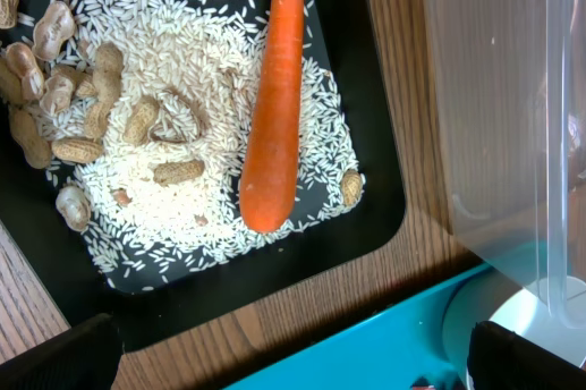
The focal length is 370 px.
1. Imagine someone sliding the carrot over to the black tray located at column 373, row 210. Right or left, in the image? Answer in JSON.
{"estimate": "right"}
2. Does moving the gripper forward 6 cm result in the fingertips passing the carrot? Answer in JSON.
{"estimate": false}
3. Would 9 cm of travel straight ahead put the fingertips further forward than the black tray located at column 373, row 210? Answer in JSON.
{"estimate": false}
